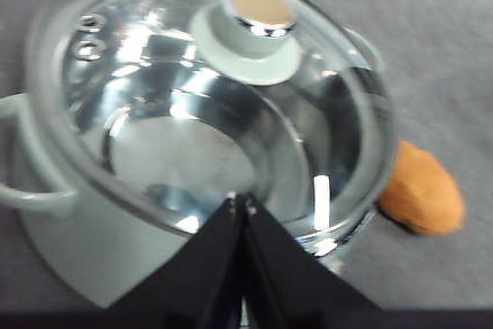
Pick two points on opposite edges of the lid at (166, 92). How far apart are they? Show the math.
True size ≈ 23.6 cm
Edge pixels: (28, 83), (389, 109)
Size in the image = √((389 - 28)² + (109 - 83)²) = 362 px
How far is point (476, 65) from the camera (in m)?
0.70
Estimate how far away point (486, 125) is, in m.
0.62
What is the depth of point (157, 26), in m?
0.39
